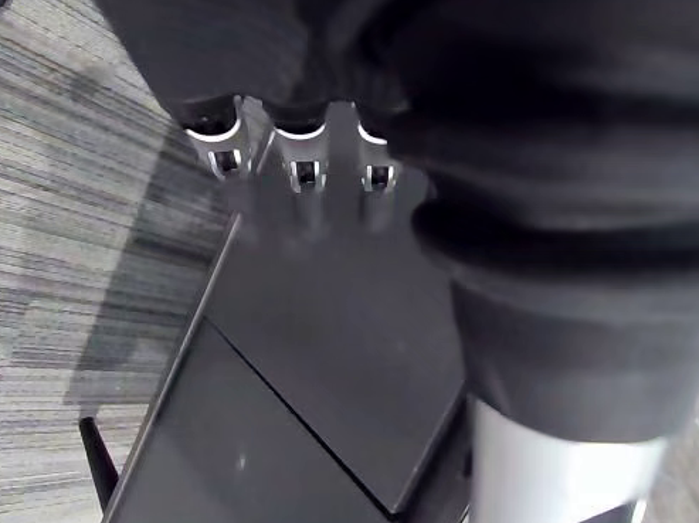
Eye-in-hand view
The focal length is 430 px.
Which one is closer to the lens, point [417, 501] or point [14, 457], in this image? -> point [417, 501]
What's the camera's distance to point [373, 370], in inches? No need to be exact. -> 13
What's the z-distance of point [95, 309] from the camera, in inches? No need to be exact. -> 27
